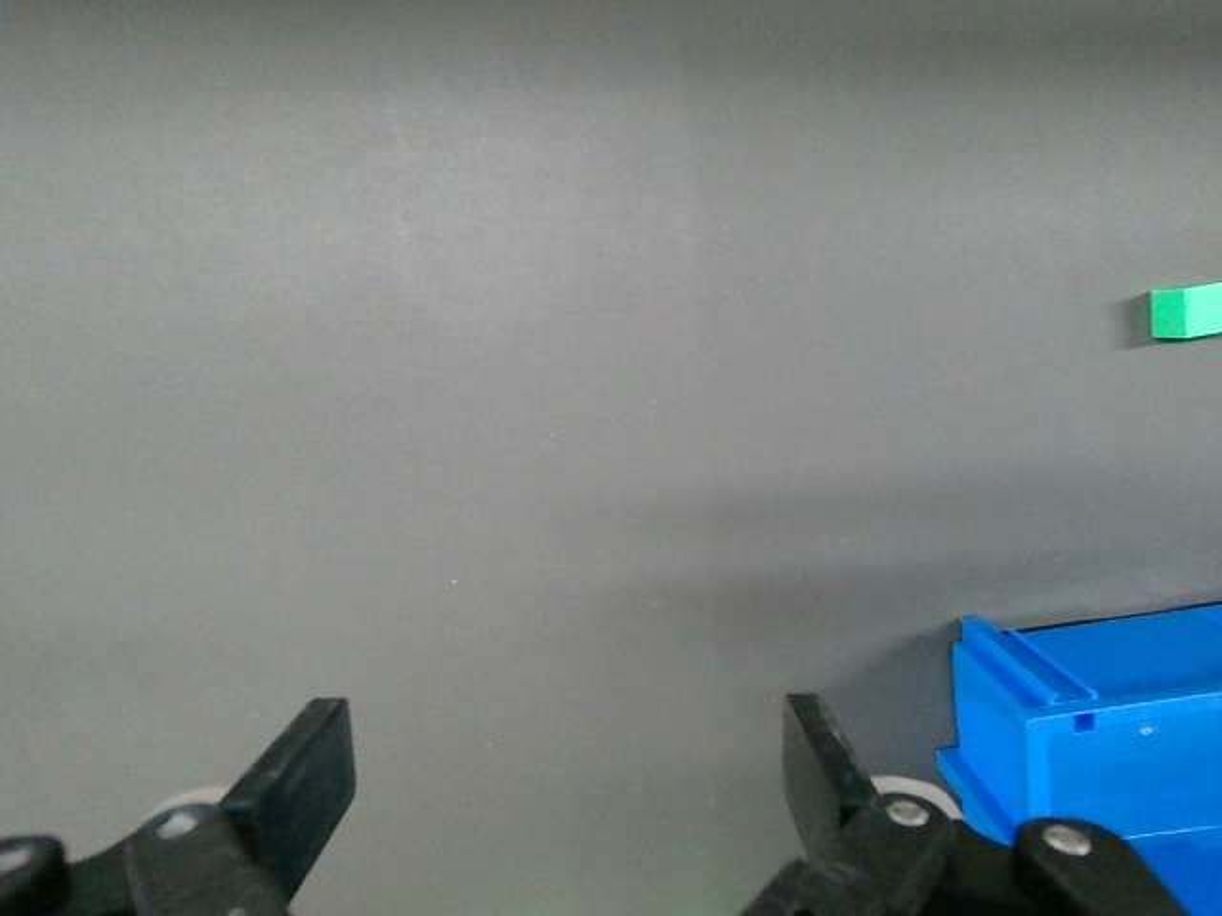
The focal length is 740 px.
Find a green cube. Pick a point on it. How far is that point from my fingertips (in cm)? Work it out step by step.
Where the fingertips would meet: at (570, 745), depth ≈ 16.4 cm
Green cube: at (1186, 313), depth ≈ 52.4 cm
Ahead = object depth - fingertip depth = 52.4 - 16.4 = 36.0 cm
Right of the fingertips ≈ 41.7 cm
Down from the fingertips ≈ -17.1 cm
Total distance = √(ahead² + right² + down²) = √(36.0² + 41.7² + (-17.1)²) = 57.7 cm
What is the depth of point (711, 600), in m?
0.590
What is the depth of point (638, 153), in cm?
52.5
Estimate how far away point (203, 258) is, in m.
0.538
